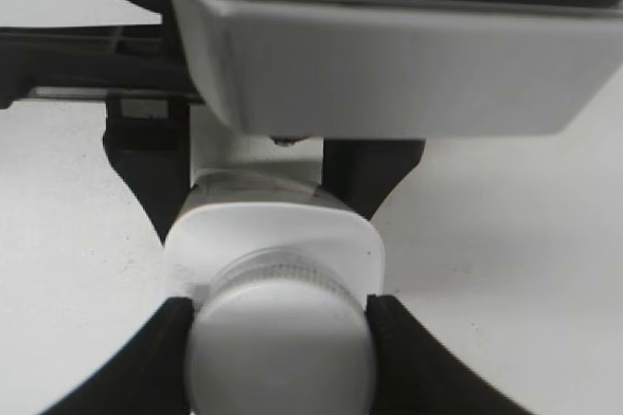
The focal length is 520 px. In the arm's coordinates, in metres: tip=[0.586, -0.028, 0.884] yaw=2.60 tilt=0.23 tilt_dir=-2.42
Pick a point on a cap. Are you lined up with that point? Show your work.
Cap: at (282, 383)
Where the gripper would land: (281, 336)
Error right in the image ≈ -0.002 m
Error up in the image ≈ 0.001 m
Image right, in the arm's axes = (cos(yaw), sin(yaw)) = (cos(2.60), sin(2.60)) = (-0.857, 0.516)
Image up, in the arm's axes = (-sin(yaw), cos(yaw)) = (-0.516, -0.857)
Move = error right × image right + error up × image up = -0.002 × (-0.857, 0.516) + 0.001 × (-0.516, -0.857) = (0.001, -0.002) m
Goal = tip + move = (0.586, -0.028) + (0.001, -0.002) = (0.587, -0.030) m
Length of the move = √(0.001² + (-0.002)²) = 0.002 m
Lined up (within 0.02 m)? 0.002 < 0.02, so yes
